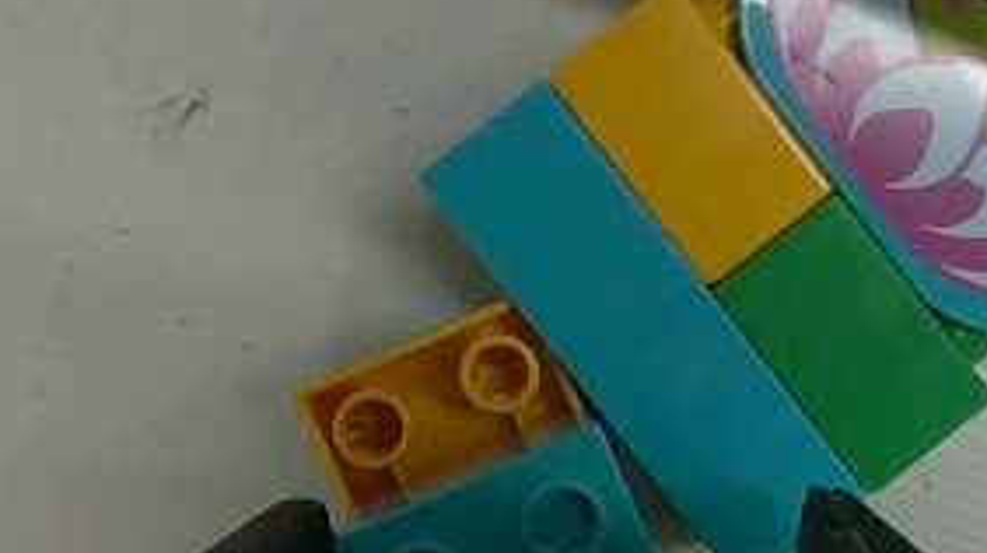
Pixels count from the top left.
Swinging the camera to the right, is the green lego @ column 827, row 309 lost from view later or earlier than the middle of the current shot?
later

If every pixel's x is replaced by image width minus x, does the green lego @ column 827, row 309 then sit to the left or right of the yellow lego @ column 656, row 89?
left

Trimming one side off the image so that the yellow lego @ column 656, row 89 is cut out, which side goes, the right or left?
right

